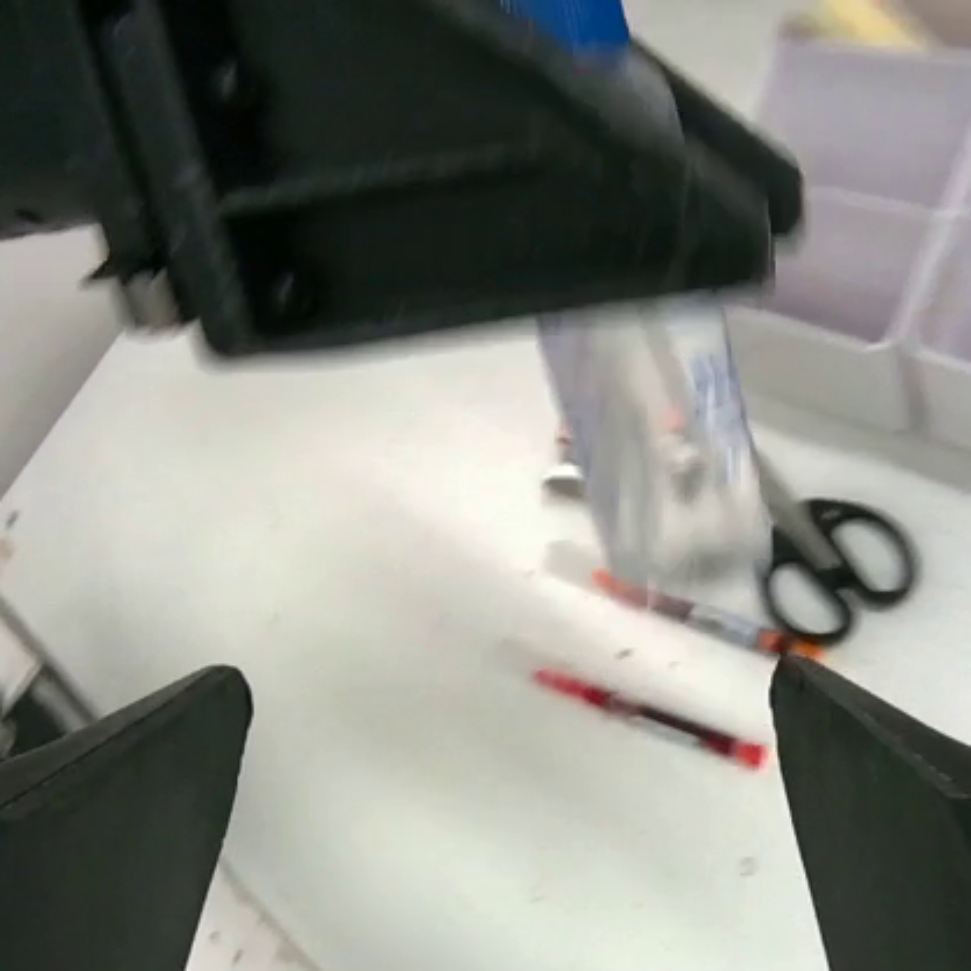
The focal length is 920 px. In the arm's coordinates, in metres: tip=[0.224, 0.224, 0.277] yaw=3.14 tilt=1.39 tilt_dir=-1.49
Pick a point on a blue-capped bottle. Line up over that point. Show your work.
Blue-capped bottle: pixel (646, 390)
Going straight down, the gripper lands at: (821, 899)
Offset right in the picture ≈ 0.027 m, after correcting for the viewing angle (in raw pixels, the point is left of the landing spot)
Offset up in the picture ≈ 0.050 m
Picture right, in the arm's axes = (cos(yaw), sin(yaw)) = (cos(3.14), sin(3.14)) = (-1.000, 0.002)
Picture up, in the arm's axes = (-sin(yaw), cos(yaw)) = (-0.002, -1.000)
Move = offset right · picture right + offset up · picture up = 0.027 · (-1.000, 0.002) + 0.050 · (-0.002, -1.000) = (-0.027, -0.050) m
Goal = tip + move = (0.224, 0.224) + (-0.027, -0.050) = (0.197, 0.174) m
Distance to move = √((-0.027)² + (-0.050)²) = 0.057 m
Lined up to begin with (within 0.02 m)? 0.057 ≥ 0.02, so no
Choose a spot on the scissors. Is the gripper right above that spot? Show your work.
Scissors: pixel (806, 548)
Going straight down, the gripper lands at: (821, 899)
Offset right in the picture ≈ 0.018 m
Offset up in the picture ≈ 0.143 m
Picture right, in the arm's axes = (cos(yaw), sin(yaw)) = (cos(3.14), sin(3.14)) = (-1.000, 0.002)
Picture up, in the arm's axes = (-sin(yaw), cos(yaw)) = (-0.002, -1.000)
Move = offset right · picture right + offset up · picture up = 0.018 · (-1.000, 0.002) + 0.143 · (-0.002, -1.000) = (-0.018, -0.143) m
Goal = tip + move = (0.224, 0.224) + (-0.018, -0.143) = (0.206, 0.081) m
Distance to move = √((-0.018)² + (-0.143)²) = 0.144 m
Lined up (within 0.02 m)? 0.144 ≥ 0.02, so no
